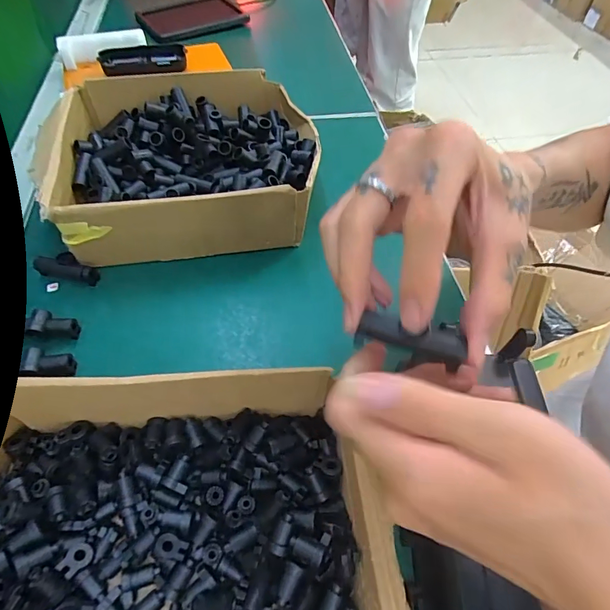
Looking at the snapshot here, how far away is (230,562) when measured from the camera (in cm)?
22.4

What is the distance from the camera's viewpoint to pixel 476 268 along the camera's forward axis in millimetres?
186

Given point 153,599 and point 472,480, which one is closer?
point 472,480

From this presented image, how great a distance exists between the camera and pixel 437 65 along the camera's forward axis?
213.7 cm

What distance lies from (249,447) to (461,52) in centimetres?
265.0

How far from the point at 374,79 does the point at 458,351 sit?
1174mm

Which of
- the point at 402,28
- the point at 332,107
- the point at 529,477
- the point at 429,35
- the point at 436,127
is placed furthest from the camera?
the point at 429,35

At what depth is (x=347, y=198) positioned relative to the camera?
0.638 feet

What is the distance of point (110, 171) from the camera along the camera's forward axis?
15.31 inches

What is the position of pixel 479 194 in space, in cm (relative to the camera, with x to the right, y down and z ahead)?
(7.9, -5.0, 18.2)

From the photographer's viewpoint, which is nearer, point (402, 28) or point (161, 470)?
point (161, 470)

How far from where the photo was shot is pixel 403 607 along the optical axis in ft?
0.581

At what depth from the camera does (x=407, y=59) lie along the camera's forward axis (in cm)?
109.5

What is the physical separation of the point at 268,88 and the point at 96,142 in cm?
19.3

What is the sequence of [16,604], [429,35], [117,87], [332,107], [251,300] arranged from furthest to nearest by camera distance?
[429,35], [332,107], [117,87], [251,300], [16,604]

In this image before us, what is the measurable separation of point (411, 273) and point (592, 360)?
911 millimetres

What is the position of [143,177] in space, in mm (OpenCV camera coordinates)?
(-157, -124, 390)

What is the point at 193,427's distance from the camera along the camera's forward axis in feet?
0.823

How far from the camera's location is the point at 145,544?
8.69 inches

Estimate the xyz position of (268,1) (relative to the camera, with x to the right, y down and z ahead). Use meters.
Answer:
(-0.069, -0.579, 0.767)

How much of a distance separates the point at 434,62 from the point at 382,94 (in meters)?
1.272

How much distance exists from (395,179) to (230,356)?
0.636 feet
